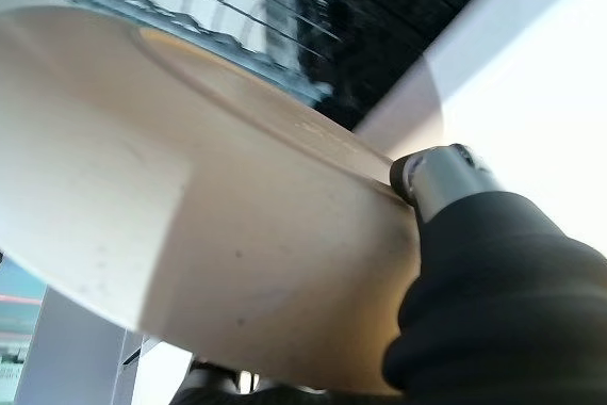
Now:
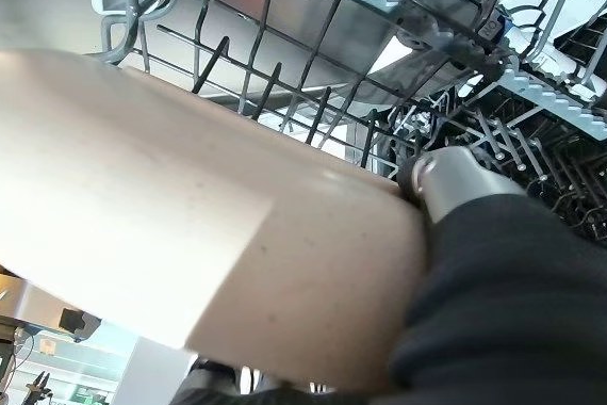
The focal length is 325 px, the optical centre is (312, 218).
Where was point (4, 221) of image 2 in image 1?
out of view
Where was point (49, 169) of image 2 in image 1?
out of view
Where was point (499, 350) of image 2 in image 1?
on the gripper
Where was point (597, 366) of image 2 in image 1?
on the gripper
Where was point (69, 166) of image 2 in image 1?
out of view
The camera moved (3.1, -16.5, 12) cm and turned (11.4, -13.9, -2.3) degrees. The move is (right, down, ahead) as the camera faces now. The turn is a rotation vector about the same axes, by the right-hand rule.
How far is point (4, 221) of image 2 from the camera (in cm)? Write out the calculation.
In image 1: out of view, so can't triangulate
Depth by eye ≈ 7.1 cm
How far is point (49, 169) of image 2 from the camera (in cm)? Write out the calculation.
In image 1: out of view, so can't triangulate
Depth by eye ≈ 7.0 cm
